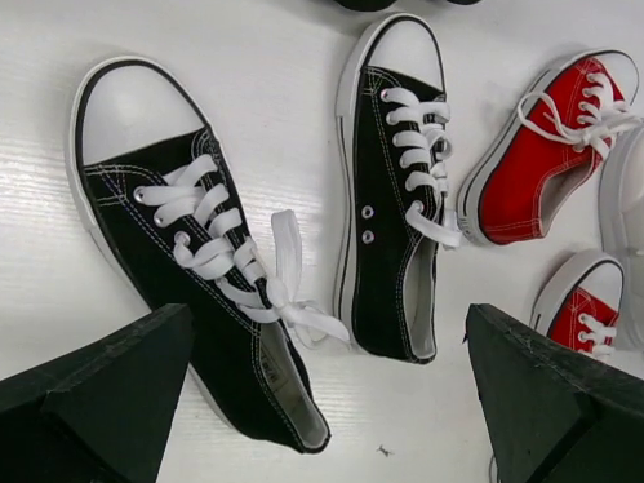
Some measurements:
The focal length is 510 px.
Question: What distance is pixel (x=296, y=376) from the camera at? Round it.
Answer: around 30cm

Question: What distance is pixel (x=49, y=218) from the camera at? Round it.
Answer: around 30cm

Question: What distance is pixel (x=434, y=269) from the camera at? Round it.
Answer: around 35cm

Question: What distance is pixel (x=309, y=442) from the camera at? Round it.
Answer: around 29cm

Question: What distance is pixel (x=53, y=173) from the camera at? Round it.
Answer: around 31cm

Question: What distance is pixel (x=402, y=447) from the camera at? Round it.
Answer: around 41cm

